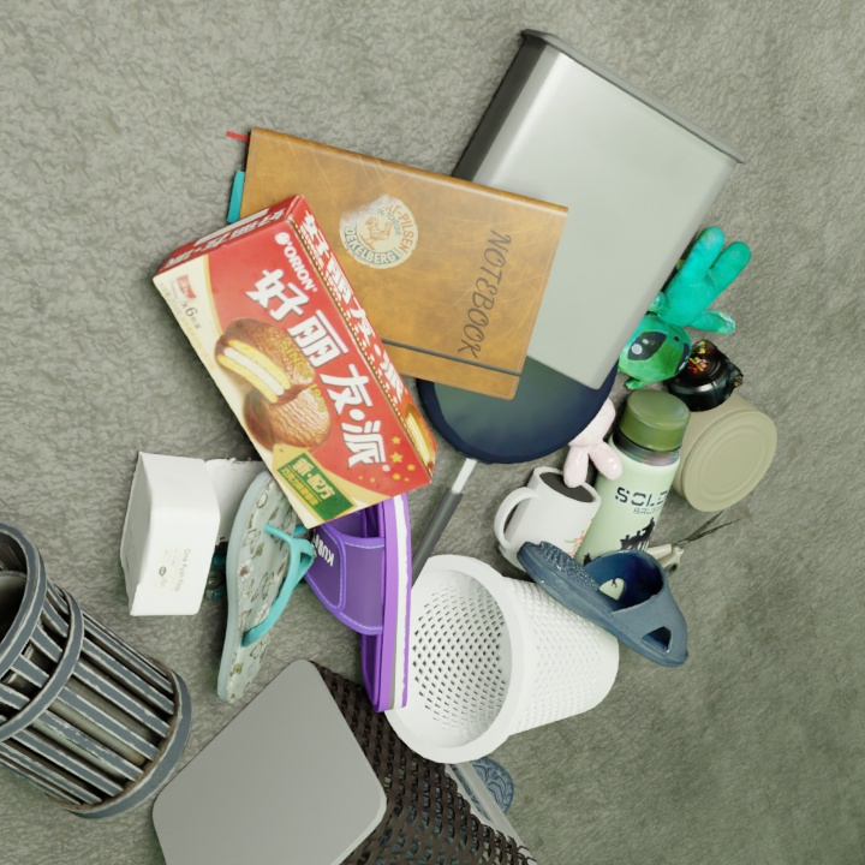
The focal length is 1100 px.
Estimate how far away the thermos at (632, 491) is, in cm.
115.2
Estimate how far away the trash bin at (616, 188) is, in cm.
89.2
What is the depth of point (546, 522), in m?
1.079
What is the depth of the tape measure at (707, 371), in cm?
113.4
